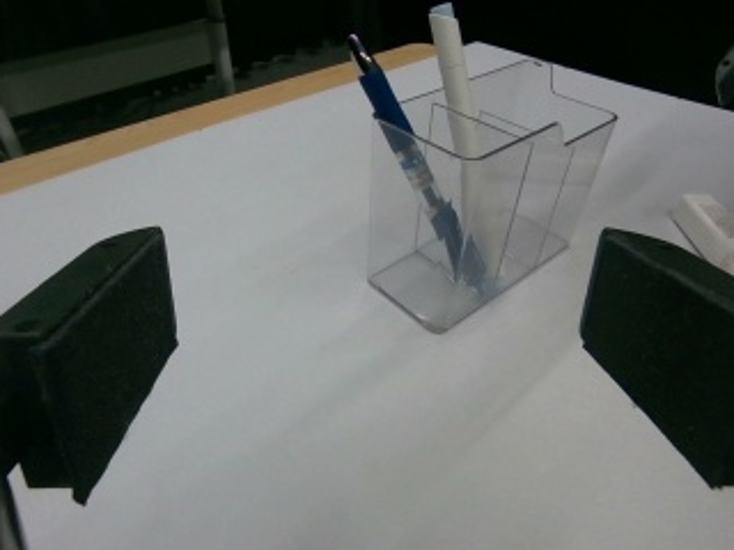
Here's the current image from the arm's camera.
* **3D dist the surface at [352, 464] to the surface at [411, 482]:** 2.6cm
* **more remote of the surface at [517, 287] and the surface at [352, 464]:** The surface at [517, 287]
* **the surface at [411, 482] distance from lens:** 20.5cm
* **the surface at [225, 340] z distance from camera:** 26.0cm
